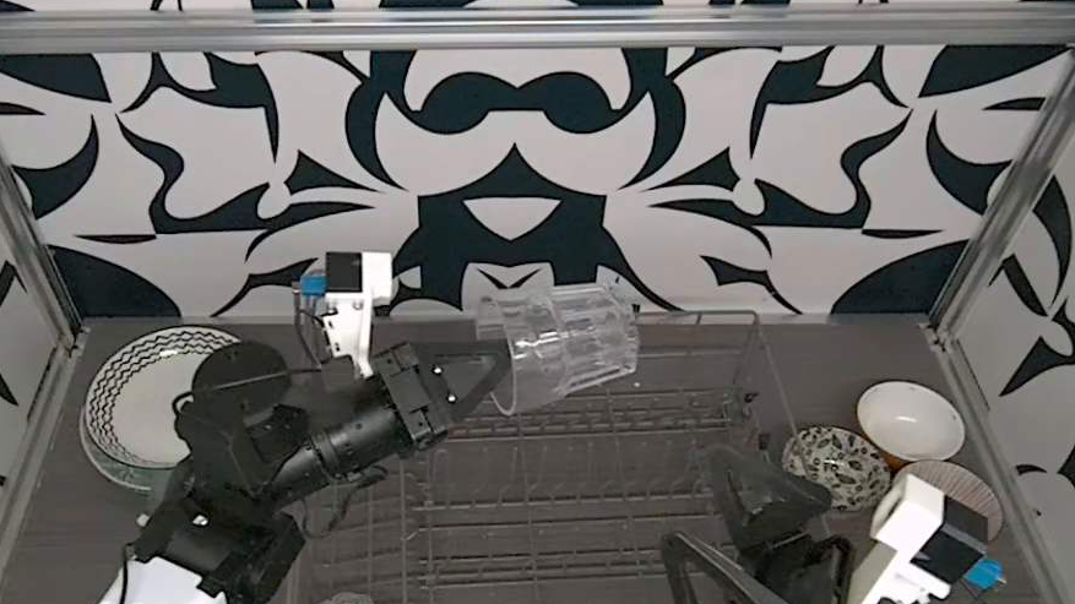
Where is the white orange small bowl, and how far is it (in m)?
(897, 415), 1.090 m
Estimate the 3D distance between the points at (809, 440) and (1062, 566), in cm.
32.5
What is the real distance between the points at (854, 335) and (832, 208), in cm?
18.6
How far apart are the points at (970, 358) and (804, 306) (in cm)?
23.1
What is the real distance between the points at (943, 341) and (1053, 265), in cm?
22.8
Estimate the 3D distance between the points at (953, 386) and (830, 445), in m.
0.266
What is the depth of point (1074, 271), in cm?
103.2
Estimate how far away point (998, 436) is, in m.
1.176
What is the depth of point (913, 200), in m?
1.144
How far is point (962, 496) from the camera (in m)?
1.020
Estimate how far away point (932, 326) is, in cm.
126.5
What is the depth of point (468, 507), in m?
0.992
